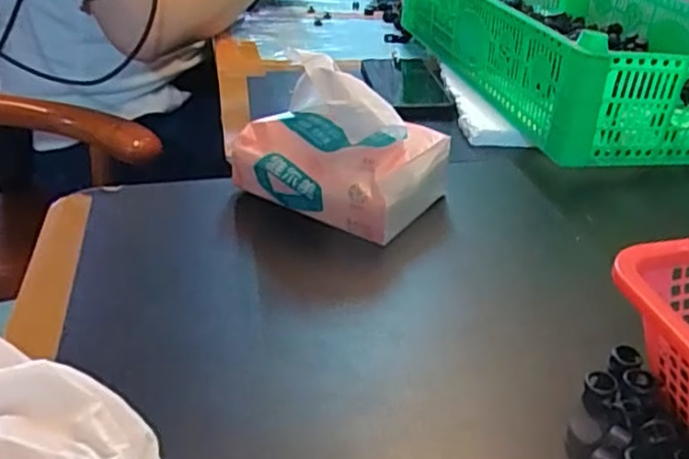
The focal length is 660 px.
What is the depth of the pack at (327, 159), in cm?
48.6
